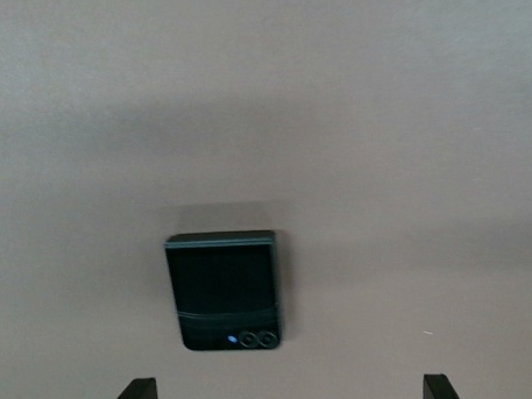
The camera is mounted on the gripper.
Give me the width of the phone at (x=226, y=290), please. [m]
0.071 m
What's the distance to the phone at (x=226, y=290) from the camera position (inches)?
11.7 in
